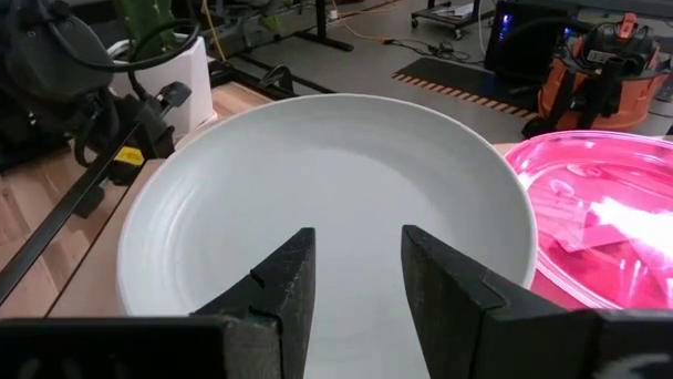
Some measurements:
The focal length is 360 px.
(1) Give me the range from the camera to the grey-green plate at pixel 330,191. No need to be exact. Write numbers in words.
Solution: Two hundred eleven millimetres.
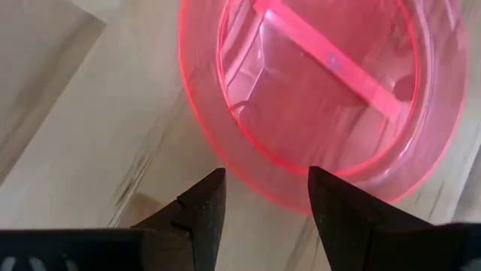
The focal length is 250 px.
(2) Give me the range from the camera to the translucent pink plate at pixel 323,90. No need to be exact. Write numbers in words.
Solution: One hundred twenty-eight millimetres.
